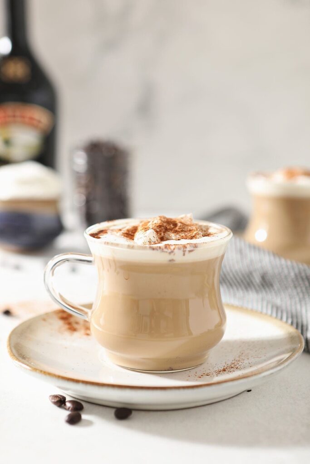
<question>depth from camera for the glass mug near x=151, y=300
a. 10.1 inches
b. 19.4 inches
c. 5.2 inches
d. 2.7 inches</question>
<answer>b</answer>
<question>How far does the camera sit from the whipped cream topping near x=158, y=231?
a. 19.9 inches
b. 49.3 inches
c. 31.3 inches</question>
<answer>a</answer>
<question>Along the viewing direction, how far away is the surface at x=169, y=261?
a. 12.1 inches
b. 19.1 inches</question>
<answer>b</answer>
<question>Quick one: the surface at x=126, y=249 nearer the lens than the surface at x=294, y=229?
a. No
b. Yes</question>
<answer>b</answer>
